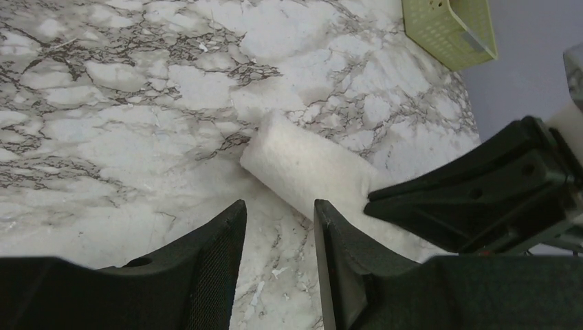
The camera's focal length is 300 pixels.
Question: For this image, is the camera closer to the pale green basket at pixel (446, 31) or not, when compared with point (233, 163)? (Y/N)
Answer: N

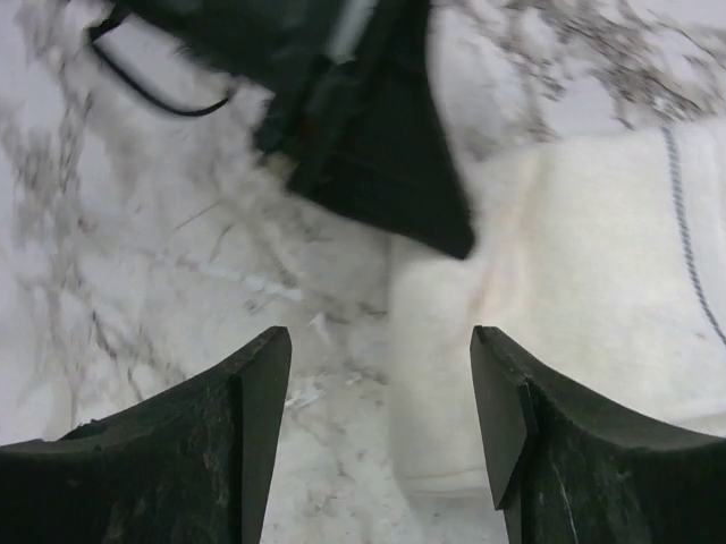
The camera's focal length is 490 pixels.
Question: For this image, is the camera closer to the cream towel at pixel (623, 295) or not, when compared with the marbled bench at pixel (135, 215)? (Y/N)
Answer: Y

